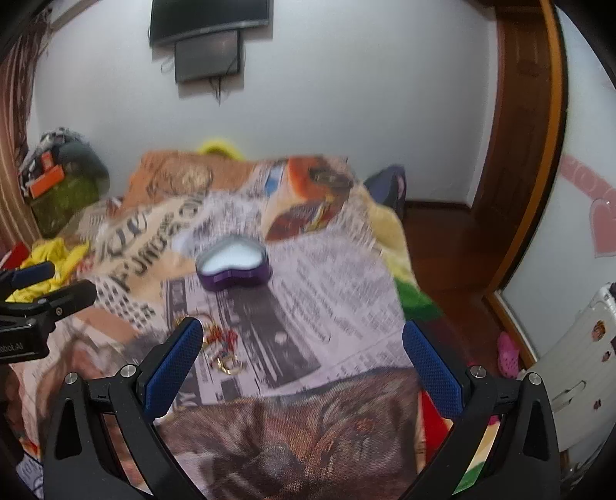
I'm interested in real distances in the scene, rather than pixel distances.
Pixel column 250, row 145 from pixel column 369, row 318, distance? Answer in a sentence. It's about 137.3 cm.
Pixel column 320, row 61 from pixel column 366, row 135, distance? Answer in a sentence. It's about 56.8 cm.
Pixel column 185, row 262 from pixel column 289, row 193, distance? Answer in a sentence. It's about 37.7 cm.
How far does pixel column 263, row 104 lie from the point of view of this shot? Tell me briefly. 118.6 cm.
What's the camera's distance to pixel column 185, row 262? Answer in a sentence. The camera is 34.2 cm from pixel column 185, row 262.
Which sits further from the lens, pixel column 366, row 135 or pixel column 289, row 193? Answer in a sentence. Pixel column 366, row 135 is further.
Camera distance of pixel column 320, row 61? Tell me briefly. About 104.2 cm from the camera.
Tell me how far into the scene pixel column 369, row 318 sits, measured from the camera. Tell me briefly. Estimated at 25.5 cm.
